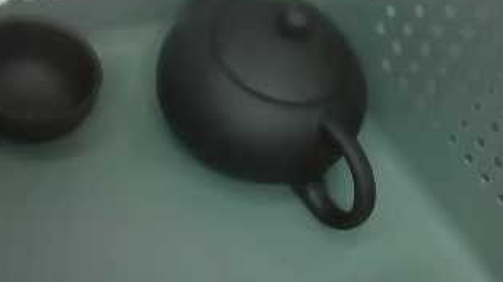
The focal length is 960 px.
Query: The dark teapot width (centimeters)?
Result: 7.8 centimeters wide.
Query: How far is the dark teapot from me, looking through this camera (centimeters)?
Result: I'd say 33.8 centimeters.
